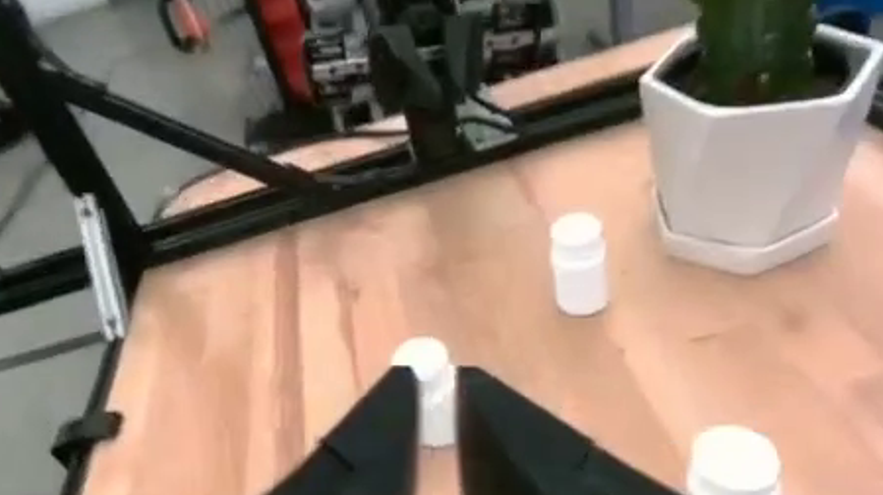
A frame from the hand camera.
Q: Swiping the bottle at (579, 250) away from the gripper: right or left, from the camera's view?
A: Right
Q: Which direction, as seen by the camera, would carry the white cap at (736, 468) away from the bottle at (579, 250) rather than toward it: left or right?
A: Right
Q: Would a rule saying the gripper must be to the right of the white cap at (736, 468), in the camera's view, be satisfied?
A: No
